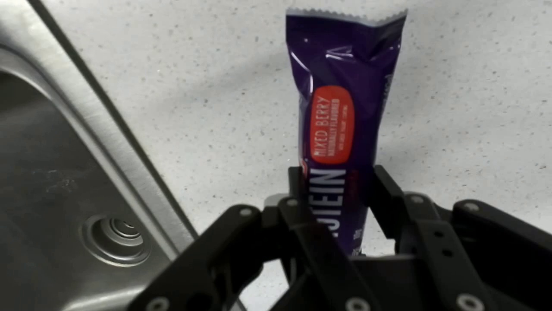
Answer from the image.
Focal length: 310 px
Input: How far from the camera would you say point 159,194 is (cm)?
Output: about 29.8 centimetres
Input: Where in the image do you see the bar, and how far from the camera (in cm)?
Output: 366,107, 13.2 centimetres
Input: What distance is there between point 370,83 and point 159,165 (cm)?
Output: about 21.9 centimetres
